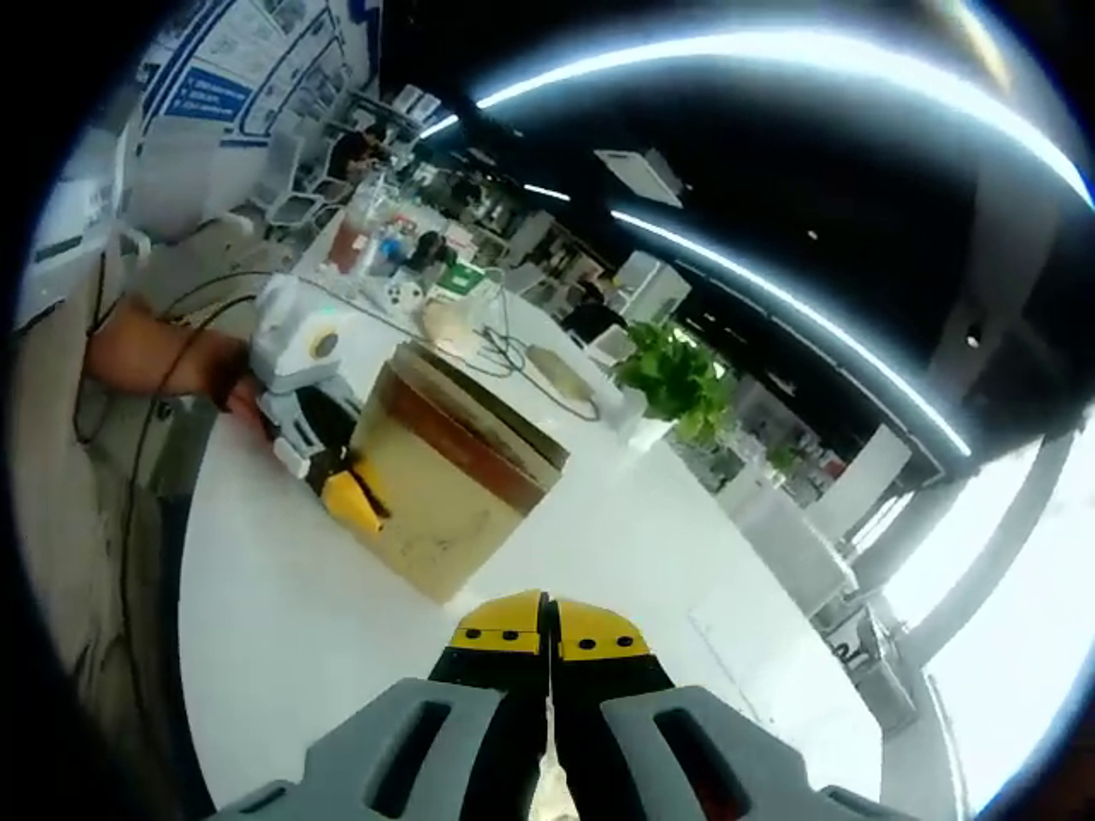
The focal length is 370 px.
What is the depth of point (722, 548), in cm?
77.0
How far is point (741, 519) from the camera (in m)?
1.08
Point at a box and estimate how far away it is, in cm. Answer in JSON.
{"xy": [462, 466], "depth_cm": 20.5}
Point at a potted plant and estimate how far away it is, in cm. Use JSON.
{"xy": [668, 368], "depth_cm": 80.4}
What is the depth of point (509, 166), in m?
4.91
